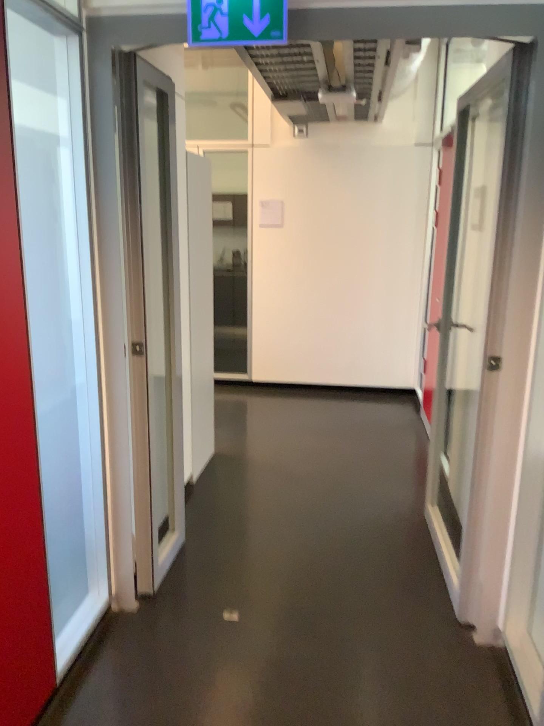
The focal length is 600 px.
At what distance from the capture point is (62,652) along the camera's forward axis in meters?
1.98

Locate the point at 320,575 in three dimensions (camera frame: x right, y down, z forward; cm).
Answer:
(22, 97, 265)

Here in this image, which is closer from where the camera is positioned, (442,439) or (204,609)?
(204,609)

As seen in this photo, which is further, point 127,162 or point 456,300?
point 456,300

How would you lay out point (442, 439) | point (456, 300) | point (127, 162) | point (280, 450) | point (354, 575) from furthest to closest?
point (280, 450)
point (442, 439)
point (456, 300)
point (354, 575)
point (127, 162)

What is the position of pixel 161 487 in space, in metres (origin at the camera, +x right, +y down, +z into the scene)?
(-0.46, 0.56, 2.55)

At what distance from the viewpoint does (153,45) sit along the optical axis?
6.72 ft

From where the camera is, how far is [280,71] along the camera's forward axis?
3.36 meters

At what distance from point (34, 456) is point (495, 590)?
5.63 feet

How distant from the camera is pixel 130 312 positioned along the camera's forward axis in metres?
2.26

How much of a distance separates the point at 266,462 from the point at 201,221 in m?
1.55

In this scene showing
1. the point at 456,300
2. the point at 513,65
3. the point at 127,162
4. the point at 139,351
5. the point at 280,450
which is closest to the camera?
the point at 513,65

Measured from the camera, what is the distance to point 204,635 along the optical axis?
227cm

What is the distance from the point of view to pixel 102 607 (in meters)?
2.39

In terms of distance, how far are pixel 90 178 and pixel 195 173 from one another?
1346 mm

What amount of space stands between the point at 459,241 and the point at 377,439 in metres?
1.83

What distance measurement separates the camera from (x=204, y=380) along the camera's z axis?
369cm

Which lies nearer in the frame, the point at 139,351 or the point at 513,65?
the point at 513,65

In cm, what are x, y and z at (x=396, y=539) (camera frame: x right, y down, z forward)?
(62, 90, 296)

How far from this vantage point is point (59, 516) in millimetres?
1979

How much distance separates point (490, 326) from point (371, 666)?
1280 millimetres

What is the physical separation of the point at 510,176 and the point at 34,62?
1.60 metres

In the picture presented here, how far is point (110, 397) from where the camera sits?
7.48 ft
